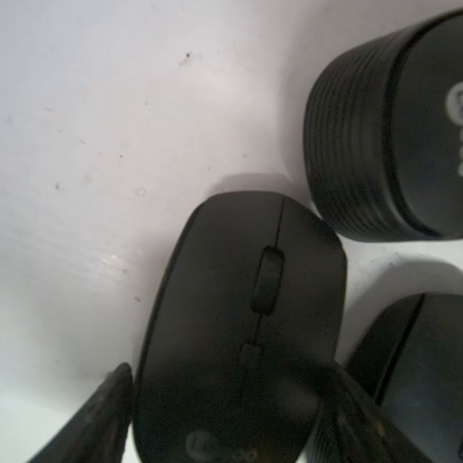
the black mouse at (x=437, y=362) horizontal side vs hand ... right
